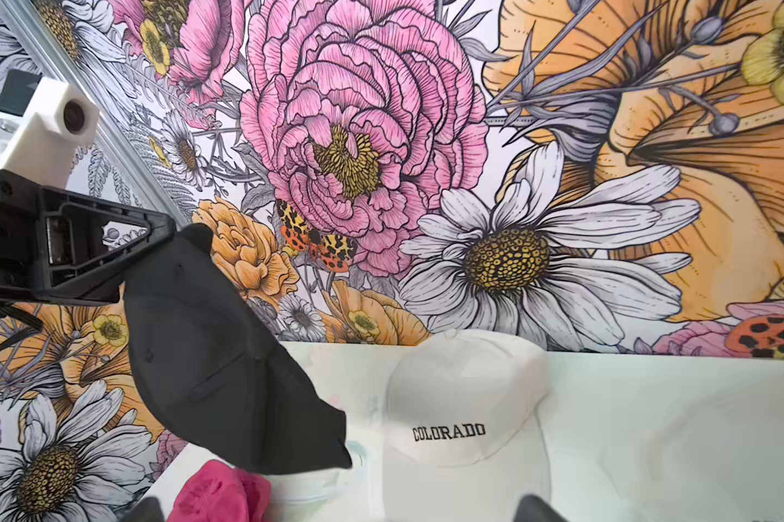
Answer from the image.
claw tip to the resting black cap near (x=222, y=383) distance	15.1 cm
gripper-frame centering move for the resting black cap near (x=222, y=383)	left 7.4 cm, down 5.8 cm
